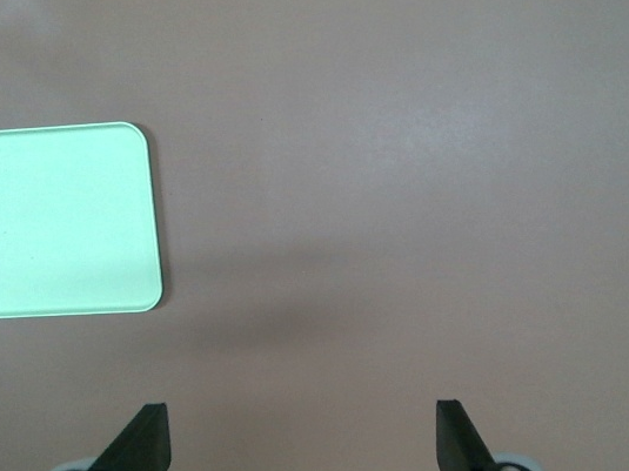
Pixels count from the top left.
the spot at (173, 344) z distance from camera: 67 centimetres.
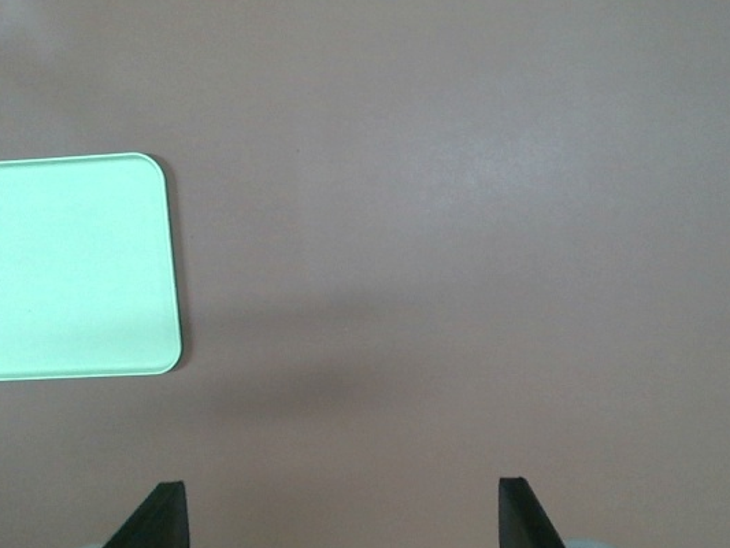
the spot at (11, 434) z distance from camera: 68 centimetres.
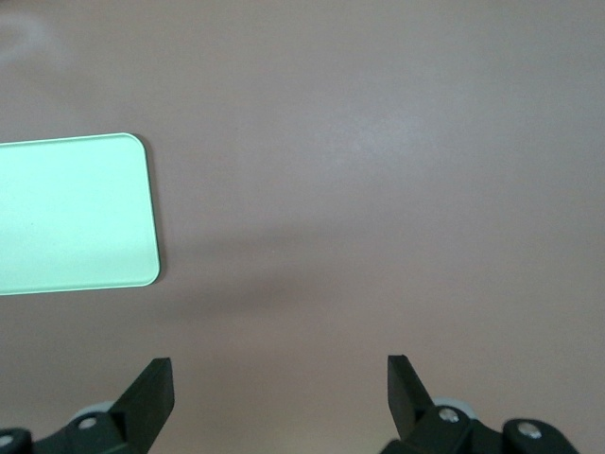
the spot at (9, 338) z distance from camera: 68 centimetres.
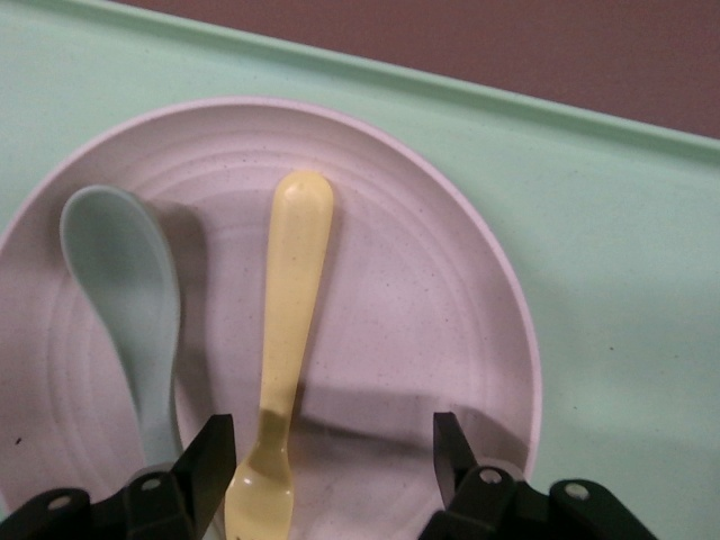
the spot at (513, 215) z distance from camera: 16 centimetres.
